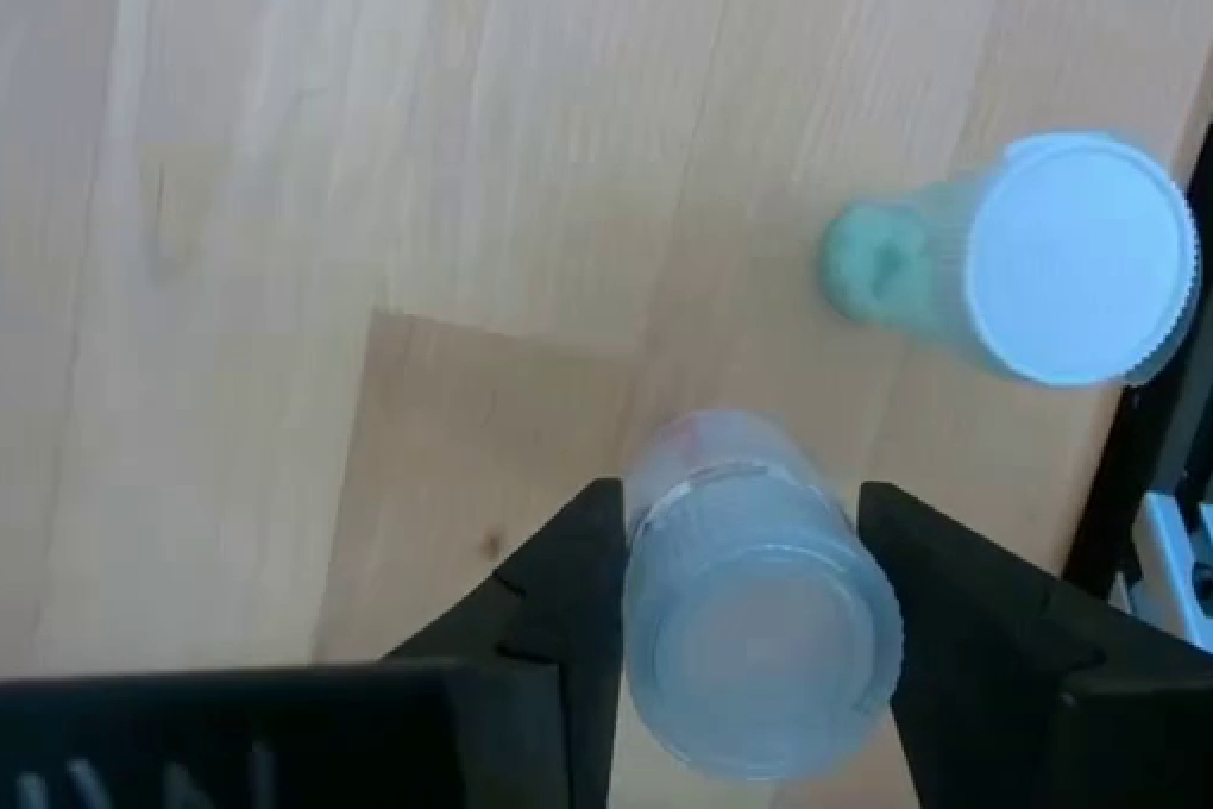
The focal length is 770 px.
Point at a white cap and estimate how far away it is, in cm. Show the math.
Position in the image: (1080, 265)
Opposite edges: (1079, 134), (1079, 384)
Span in the image = 384 - 134 = 250 px
True span ≈ 2.6 cm
Depth = focal length * true span / span in the image = 770 * 2.6 / 250 = 8.0 cm
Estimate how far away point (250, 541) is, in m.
0.14
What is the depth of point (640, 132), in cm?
13.3
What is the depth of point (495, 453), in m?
0.14
